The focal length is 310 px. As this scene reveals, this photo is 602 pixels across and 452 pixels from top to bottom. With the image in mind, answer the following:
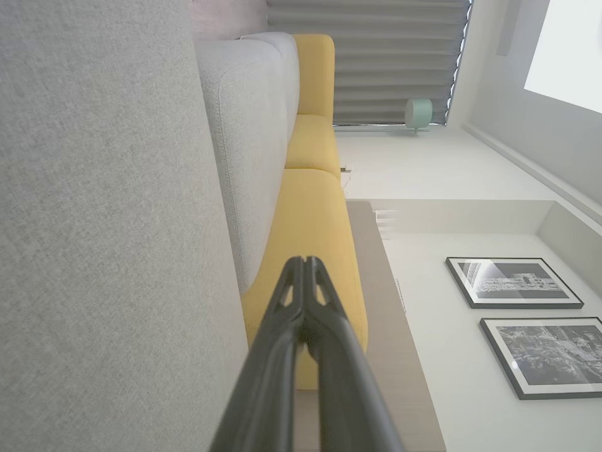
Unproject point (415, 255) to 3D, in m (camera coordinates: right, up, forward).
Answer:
(0.757, -0.198, 2.021)

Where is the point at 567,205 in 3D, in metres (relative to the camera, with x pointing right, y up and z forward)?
(1.811, 0.140, 2.025)

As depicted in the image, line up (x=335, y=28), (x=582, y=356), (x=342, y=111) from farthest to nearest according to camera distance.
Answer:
(x=342, y=111)
(x=335, y=28)
(x=582, y=356)

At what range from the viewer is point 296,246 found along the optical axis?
1094mm

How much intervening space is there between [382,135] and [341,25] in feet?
3.97

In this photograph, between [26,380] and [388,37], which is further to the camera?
[388,37]

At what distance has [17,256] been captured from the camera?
13.0cm

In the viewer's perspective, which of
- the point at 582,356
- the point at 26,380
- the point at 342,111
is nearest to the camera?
the point at 26,380

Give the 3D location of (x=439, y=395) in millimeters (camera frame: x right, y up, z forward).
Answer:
(567, -693, 1205)

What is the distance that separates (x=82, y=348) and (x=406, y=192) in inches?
87.69

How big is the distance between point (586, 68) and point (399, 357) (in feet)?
8.66

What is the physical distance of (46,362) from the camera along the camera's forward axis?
143 millimetres

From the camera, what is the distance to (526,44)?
108.93 inches

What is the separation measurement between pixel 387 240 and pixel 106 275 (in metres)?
2.12

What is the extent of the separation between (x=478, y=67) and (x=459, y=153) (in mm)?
1240

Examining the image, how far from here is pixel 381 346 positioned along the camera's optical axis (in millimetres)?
1091

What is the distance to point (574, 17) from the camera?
7.476ft

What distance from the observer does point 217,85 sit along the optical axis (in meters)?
0.57

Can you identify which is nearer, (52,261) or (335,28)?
(52,261)

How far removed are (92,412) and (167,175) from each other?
6.96 inches

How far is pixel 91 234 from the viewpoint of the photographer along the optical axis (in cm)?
17.3

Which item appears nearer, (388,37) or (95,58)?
(95,58)

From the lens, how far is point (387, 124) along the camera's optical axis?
3.79 metres
